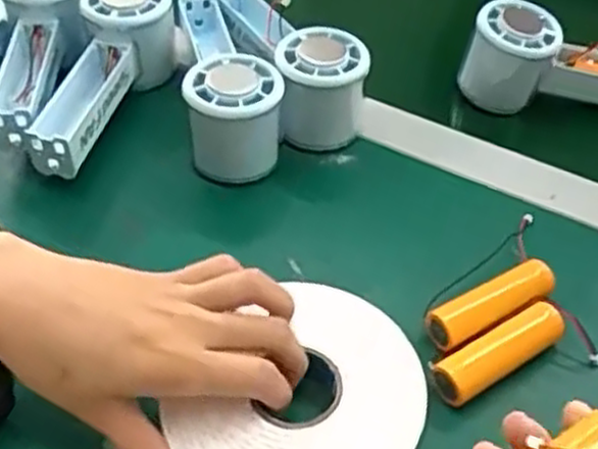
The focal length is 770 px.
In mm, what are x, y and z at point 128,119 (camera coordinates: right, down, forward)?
(-111, -68, 504)

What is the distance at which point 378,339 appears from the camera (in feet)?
1.378

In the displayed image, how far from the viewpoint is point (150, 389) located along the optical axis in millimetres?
321

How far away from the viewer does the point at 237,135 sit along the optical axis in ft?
1.405

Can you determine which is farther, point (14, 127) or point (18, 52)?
point (18, 52)

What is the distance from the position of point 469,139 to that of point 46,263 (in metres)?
0.292

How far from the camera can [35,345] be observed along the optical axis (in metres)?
0.316

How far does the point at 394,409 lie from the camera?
0.460 metres

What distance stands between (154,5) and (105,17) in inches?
1.26

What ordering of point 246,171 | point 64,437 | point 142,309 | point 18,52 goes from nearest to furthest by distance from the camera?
point 142,309 → point 64,437 → point 246,171 → point 18,52

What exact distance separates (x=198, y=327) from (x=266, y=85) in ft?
0.572

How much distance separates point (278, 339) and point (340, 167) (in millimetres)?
169

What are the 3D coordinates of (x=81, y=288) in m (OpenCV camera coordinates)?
(-0.092, 0.027, 0.329)

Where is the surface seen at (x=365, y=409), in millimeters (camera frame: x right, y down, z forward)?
(39, 108, 451)

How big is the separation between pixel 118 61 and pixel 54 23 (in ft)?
0.175

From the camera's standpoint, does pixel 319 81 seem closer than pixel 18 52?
Yes

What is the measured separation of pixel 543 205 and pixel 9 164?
1.069 feet

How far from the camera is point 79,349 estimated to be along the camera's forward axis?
1.033 feet

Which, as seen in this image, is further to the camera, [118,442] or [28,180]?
[28,180]

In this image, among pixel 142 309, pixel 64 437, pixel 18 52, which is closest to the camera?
pixel 142 309

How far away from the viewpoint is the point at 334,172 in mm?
482

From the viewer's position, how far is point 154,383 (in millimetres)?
321

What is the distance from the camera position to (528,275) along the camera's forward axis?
40.2cm
